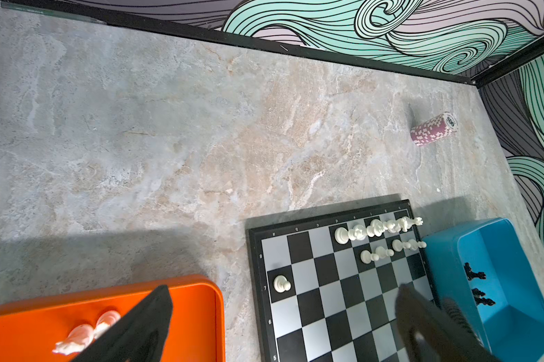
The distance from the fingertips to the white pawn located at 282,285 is 0.184 m.
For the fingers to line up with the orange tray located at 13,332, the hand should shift 0.217 m to the left.
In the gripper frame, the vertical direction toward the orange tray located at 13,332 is down.
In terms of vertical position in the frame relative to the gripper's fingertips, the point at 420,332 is further down.
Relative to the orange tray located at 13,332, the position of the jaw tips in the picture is higher.
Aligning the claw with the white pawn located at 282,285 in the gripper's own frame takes 0.001 m to the right and 0.145 m down.
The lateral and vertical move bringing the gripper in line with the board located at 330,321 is 0.059 m to the right and 0.197 m down.
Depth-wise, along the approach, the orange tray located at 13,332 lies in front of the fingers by 0.051 m.
